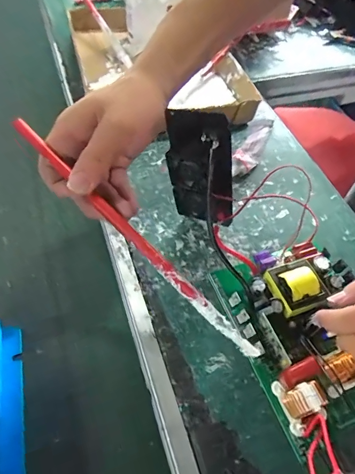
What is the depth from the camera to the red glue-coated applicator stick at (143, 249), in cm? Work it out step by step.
Edge pixels: (15, 121), (254, 357)
Actual size parallel to the image plane ~ 27.0 cm
Size in pixels = sqrt((254 - 15)**2 + (357 - 121)**2) = 336 px
Focal length ~ 350 px
Distance = focal length * actual size / size in pixels = 350 * 27.0 / 336 = 28.1 cm
